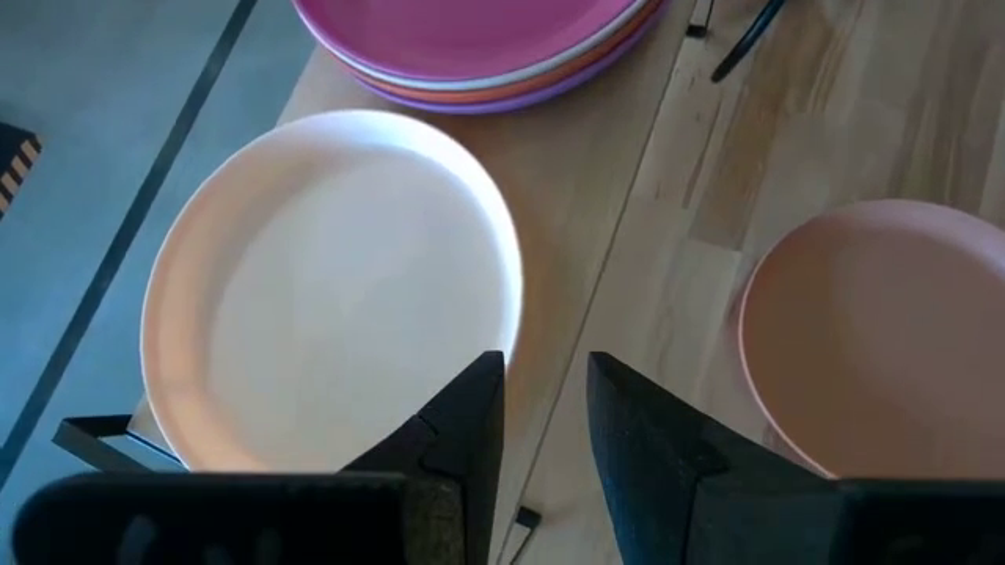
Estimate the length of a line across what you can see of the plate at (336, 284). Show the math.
Actual size ≈ 18.7 cm
Edges: (151, 401), (489, 177)
Size in pixels = √((489 - 151)² + (401 - 177)²) = 405 px
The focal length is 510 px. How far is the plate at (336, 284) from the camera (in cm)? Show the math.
Distance from the camera = focal length · actual size / size in pixels = 510 · 18.7 / 405 = 23.5 cm
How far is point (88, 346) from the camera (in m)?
1.490
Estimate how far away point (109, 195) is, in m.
1.617
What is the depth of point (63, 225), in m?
1.625
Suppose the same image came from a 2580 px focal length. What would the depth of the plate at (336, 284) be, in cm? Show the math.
Distance from the camera = focal length · actual size / size in pixels = 2580 · 18.7 / 405 = 119.1 cm
